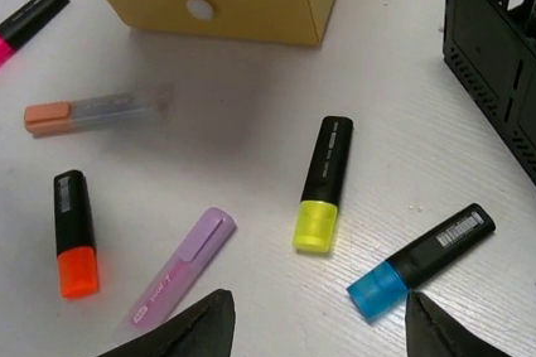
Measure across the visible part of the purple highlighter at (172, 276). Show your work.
Actual size ~ 2.3 cm
Opposite edges: (162, 269), (188, 289)
Size in the image = sqrt((188 - 162)**2 + (289 - 269)**2) = 33 px
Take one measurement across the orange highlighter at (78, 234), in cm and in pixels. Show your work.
Actual size ~ 2.6 cm
Opposite edges: (56, 236), (92, 233)
Size in the image = sqrt((92 - 56)**2 + (236 - 233)**2) = 36 px
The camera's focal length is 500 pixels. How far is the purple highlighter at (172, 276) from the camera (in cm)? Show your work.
Depth = focal length * actual size / size in the image = 500 * 2.3 / 33 = 34.8 cm
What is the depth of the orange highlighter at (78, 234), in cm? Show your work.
Depth = focal length * actual size / size in the image = 500 * 2.6 / 36 = 36.1 cm
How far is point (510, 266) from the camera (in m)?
0.323
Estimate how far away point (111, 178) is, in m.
0.396
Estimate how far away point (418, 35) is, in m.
0.397
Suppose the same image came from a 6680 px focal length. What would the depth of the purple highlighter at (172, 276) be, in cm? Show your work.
Depth = focal length * actual size / size in the image = 6680 * 2.3 / 33 = 465.6 cm
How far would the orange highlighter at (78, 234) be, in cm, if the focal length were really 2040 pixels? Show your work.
Depth = focal length * actual size / size in the image = 2040 * 2.6 / 36 = 147.3 cm
